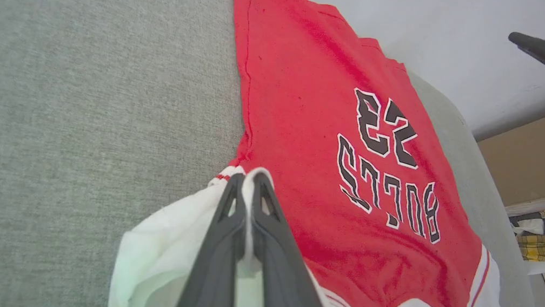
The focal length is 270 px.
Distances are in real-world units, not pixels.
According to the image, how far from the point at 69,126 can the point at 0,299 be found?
0.245ft

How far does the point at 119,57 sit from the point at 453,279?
0.320 metres

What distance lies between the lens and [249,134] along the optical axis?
0.175 meters

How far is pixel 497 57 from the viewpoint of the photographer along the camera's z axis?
0.670 metres

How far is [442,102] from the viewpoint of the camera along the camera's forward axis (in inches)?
21.00

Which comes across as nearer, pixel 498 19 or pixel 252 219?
pixel 252 219

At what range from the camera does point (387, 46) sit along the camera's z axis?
629mm

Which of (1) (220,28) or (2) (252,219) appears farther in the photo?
(1) (220,28)

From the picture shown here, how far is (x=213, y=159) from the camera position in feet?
0.519

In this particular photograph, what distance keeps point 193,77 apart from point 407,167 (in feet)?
0.753

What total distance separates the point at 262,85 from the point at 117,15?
0.345 feet

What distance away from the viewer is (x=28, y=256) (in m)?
0.096

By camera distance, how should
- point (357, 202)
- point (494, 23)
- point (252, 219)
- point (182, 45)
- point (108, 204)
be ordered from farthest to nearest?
point (494, 23) > point (357, 202) > point (182, 45) > point (108, 204) > point (252, 219)

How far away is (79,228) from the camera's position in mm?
108

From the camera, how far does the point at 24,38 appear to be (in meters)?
0.121

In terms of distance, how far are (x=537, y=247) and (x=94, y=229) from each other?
1521 mm

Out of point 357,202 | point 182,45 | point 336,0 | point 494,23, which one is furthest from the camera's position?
point 494,23

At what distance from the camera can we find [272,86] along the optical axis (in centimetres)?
21.2

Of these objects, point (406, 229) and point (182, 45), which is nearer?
point (182, 45)

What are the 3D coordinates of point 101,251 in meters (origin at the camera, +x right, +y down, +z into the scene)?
(-0.075, 0.043, 0.110)

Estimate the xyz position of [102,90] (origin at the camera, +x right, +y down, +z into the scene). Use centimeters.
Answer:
(-9.0, -3.3, 13.5)

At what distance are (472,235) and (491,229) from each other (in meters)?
0.164

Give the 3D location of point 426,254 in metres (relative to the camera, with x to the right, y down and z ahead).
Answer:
(0.133, 0.087, 0.229)
